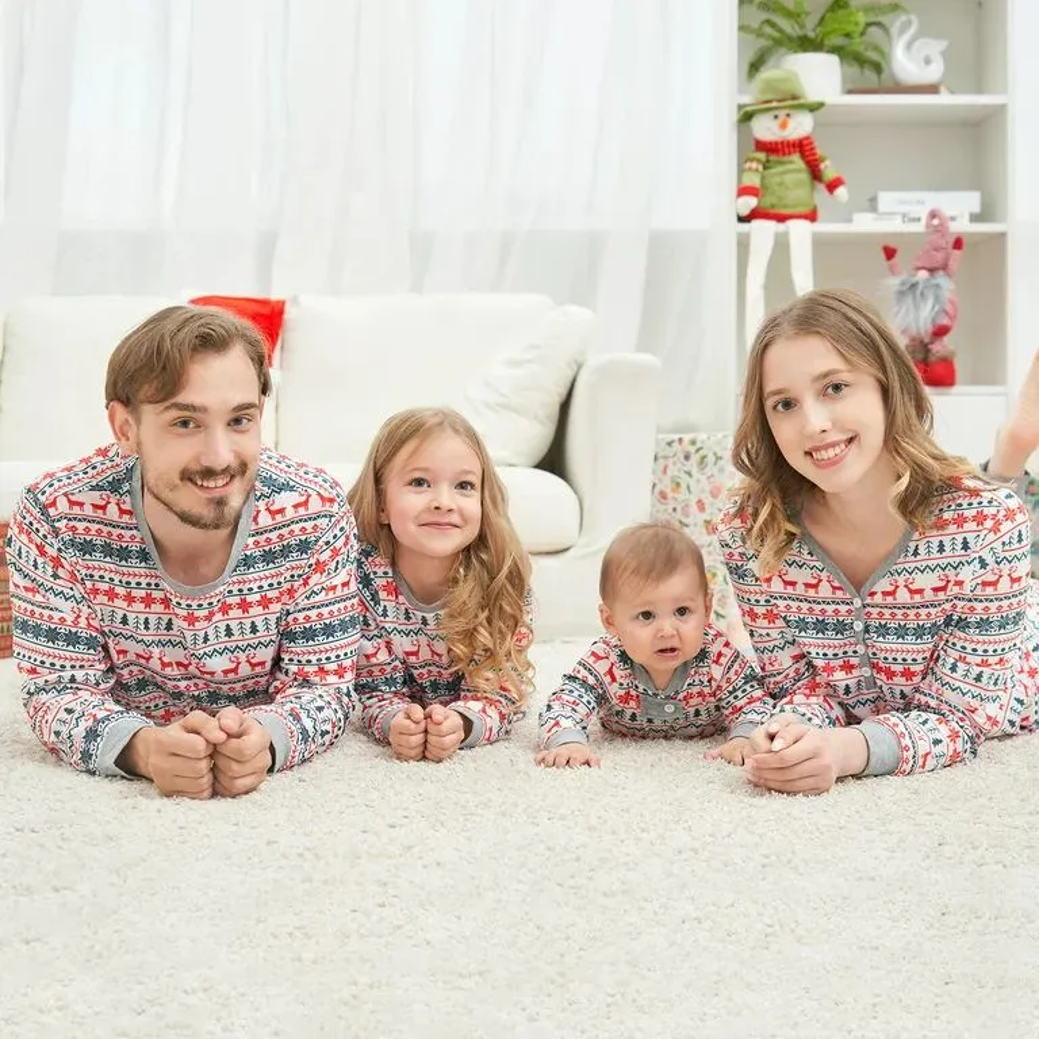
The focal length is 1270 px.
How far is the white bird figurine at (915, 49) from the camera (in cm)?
384.2
